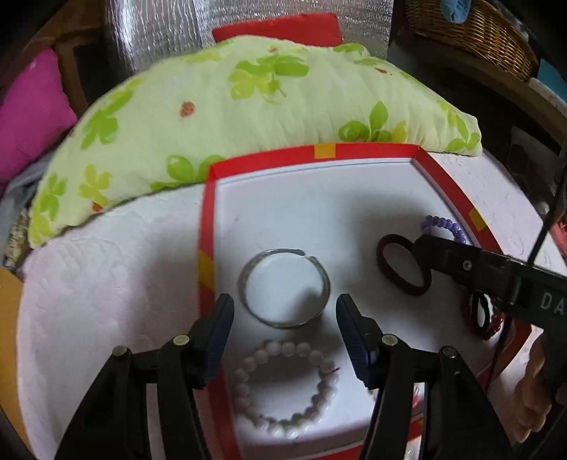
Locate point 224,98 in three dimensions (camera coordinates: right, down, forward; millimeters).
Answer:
(-64, -160, 195)

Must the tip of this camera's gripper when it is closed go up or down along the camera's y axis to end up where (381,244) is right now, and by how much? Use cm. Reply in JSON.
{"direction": "up", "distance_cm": 3.4}

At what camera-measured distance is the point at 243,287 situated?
6.23 inches

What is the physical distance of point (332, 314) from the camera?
0.144 meters

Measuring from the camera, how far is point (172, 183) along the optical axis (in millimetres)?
225

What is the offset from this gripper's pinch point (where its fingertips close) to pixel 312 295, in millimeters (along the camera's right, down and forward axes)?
(22, 3, 23)

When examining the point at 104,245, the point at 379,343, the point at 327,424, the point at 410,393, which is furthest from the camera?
the point at 104,245

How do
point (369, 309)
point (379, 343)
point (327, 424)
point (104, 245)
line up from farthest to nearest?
point (104, 245), point (369, 309), point (327, 424), point (379, 343)

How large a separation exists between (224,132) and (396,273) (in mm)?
213

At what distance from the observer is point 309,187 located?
0.710 ft

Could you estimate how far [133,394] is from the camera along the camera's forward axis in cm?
4.8

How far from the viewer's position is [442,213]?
0.196 metres

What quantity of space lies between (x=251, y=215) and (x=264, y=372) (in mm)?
135

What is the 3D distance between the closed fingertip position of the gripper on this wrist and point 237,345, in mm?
47

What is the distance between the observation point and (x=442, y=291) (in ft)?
0.477

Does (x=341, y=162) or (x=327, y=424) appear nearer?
(x=327, y=424)

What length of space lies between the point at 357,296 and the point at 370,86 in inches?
9.80

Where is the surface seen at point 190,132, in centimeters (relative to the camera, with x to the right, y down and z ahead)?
(-10.0, -12.0, 19.7)

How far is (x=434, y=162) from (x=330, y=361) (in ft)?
0.842

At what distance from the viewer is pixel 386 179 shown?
223mm

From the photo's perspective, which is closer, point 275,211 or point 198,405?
point 198,405

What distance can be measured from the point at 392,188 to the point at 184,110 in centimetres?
24.8

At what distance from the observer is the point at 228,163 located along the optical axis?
21.6 centimetres

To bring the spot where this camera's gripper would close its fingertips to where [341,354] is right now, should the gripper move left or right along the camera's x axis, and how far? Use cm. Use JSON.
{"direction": "right", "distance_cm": 3.9}

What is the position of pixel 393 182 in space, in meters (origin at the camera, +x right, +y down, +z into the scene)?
(0.127, -0.070, 0.221)

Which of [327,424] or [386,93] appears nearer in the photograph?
[327,424]

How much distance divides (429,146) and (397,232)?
0.217 metres
